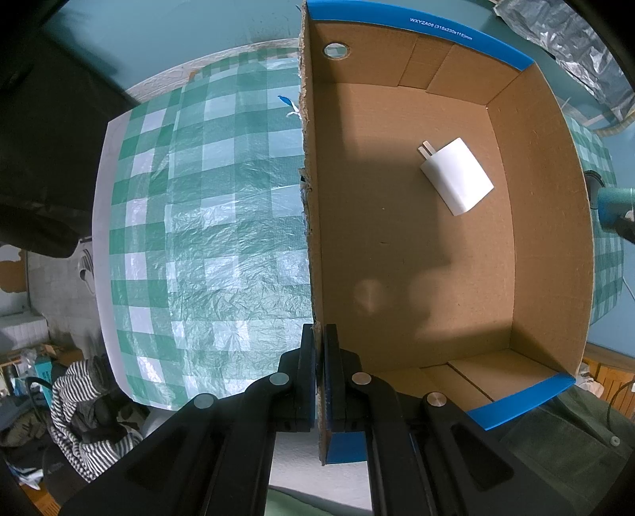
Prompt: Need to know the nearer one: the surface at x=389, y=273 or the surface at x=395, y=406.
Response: The nearer one is the surface at x=395, y=406.

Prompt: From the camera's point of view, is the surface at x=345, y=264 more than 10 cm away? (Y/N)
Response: Y

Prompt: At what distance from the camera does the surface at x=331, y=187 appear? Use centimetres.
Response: That's 20.7 cm.

